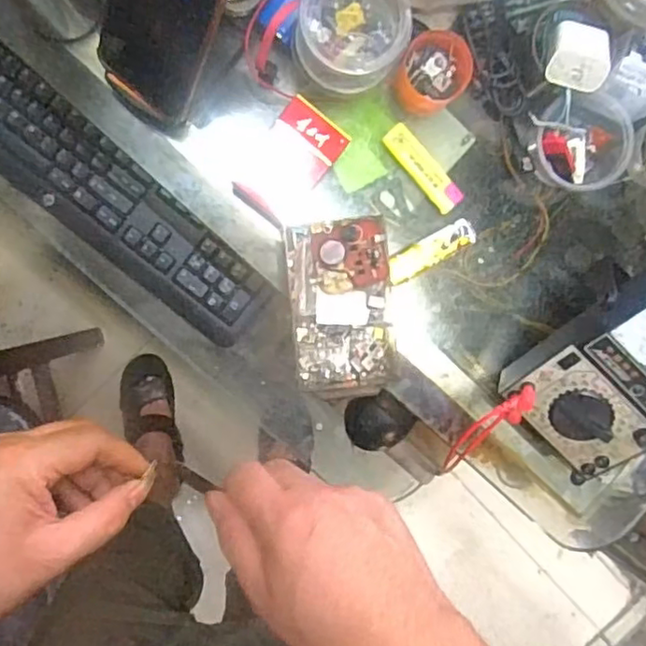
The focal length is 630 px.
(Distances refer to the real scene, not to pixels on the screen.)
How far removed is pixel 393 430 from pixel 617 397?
232mm

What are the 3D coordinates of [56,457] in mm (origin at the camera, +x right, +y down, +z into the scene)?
(-140, 71, 324)

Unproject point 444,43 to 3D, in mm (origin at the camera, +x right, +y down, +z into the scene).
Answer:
(96, -220, 506)

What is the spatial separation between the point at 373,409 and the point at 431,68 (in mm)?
322

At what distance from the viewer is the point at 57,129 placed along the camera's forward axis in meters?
0.605

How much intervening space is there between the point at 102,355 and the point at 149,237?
79.6 cm

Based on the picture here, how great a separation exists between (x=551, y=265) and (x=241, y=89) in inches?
12.16

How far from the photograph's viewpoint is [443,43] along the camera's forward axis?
506mm

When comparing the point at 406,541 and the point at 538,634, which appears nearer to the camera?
the point at 406,541

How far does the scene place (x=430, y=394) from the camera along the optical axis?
55.5 centimetres

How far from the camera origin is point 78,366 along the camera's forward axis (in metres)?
1.324

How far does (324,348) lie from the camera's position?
51.7 centimetres

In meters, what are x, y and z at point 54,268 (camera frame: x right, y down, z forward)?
(-0.571, -0.115, 1.321)

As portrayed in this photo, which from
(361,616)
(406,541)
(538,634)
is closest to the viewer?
(361,616)

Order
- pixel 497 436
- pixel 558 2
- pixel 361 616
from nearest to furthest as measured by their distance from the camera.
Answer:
pixel 361 616 < pixel 558 2 < pixel 497 436

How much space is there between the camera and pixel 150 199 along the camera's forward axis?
61.9cm

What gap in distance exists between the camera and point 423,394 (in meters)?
0.555

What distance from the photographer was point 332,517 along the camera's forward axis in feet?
1.096

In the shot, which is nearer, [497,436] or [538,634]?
[497,436]

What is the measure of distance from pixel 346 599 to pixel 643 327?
0.297 m

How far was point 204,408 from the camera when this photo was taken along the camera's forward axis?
1.375 metres

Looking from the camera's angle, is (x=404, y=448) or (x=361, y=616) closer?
(x=361, y=616)

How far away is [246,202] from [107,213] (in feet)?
0.573
